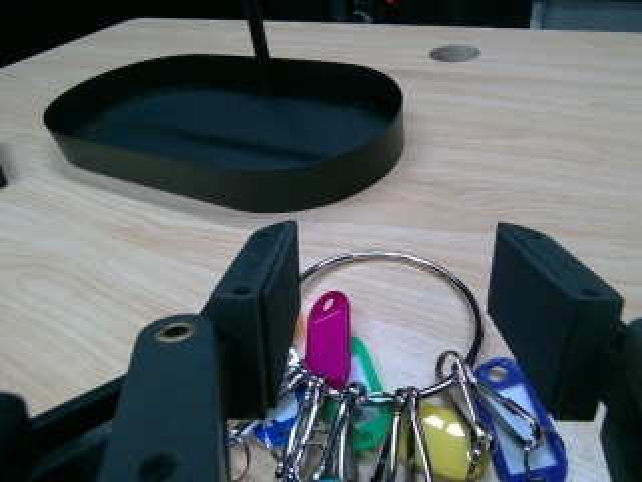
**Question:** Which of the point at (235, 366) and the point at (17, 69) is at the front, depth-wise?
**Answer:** point at (235, 366)

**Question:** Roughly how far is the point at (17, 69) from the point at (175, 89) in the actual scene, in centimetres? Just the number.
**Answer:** 27.4

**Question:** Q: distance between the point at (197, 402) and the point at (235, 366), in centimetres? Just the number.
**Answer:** 2.0

